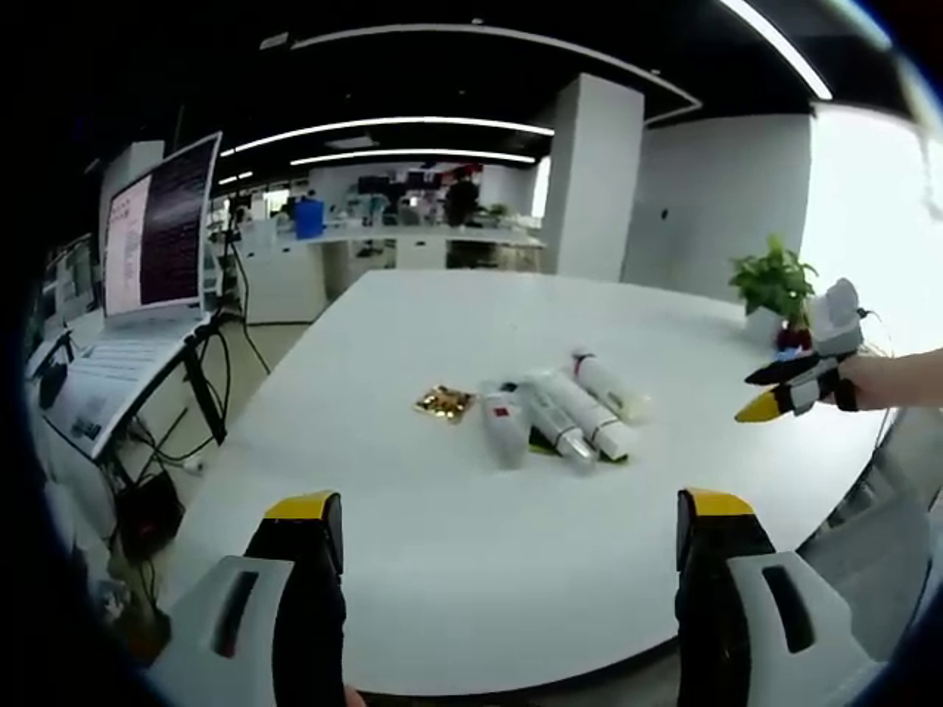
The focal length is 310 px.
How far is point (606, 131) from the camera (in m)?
2.132
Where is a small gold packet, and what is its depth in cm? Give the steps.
Location: (444, 404)
Edge pixels: (422, 395), (468, 409)
Apparent size = sqrt((468 - 422)^2 + (409 - 395)^2) = 48 px
Real size: about 6.4 cm
Distance from the camera = focal length * real size / apparent size = 310 * 6.4 / 48 = 41.3 cm
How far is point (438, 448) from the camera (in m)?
0.324
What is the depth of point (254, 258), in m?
1.903
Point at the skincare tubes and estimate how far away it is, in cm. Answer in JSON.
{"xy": [562, 414], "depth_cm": 34.8}
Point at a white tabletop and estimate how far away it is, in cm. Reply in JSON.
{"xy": [444, 545], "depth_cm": 22.1}
